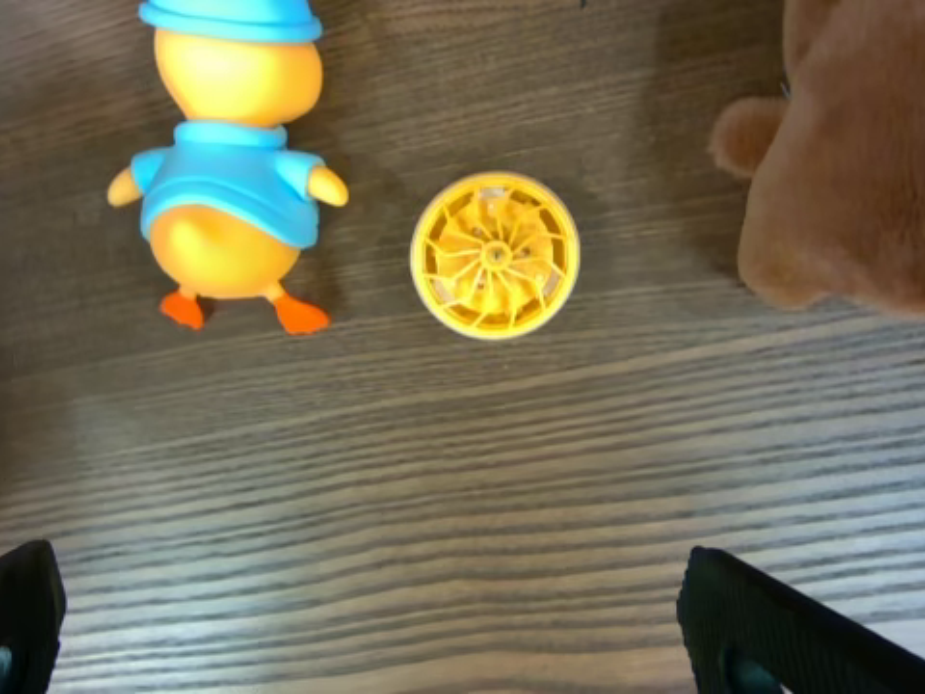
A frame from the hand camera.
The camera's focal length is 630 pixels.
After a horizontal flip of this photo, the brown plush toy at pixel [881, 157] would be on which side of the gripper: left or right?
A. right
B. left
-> B
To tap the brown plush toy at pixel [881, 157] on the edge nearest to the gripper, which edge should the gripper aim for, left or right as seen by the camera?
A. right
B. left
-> B
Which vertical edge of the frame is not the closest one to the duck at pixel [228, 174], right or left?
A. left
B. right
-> B
